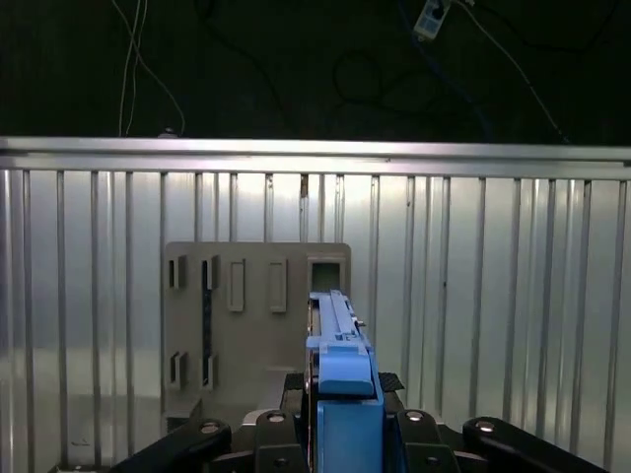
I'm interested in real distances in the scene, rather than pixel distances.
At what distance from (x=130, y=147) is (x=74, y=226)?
0.112 meters

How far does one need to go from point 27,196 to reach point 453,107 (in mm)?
1189

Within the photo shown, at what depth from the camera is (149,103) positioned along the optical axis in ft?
4.197

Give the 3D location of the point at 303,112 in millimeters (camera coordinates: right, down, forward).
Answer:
(-32, -415, 1268)

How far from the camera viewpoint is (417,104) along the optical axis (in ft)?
4.133

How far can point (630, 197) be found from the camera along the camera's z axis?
1.421 ft

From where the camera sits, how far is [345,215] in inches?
17.41

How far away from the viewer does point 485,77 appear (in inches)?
49.21

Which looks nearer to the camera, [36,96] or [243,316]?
[243,316]

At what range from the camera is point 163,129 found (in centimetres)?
128.1

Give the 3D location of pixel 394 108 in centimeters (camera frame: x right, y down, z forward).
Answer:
(26.4, -42.7, 126.2)

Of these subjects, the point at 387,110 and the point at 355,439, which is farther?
the point at 387,110

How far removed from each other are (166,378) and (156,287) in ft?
0.335

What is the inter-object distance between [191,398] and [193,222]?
0.201 m

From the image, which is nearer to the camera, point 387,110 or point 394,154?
point 394,154

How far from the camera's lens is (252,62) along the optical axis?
1.262 m

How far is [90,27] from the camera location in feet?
4.184
